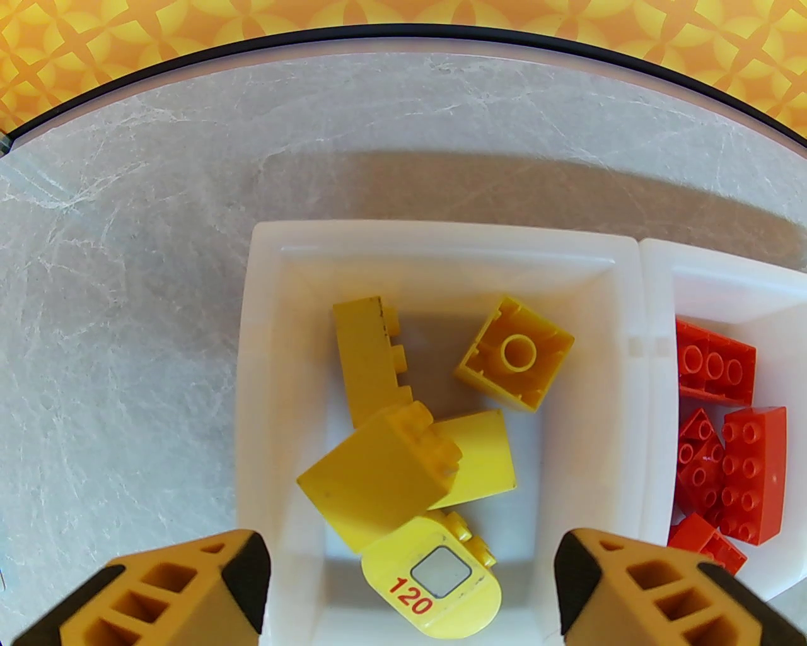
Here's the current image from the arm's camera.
How far does the yellow brick at [374, 364] lie from the point of view of this shot, in millimetres? A rough figure will do. Answer in JSON.
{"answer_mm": 158}
is the yellow lego at [514, 359] over 70 mm wide
Answer in JSON.
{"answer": false}
Estimate the distance between the camera and the yellow lego at [514, 359]. (in millimetres) A rough figure will do. Answer in JSON.
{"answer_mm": 151}
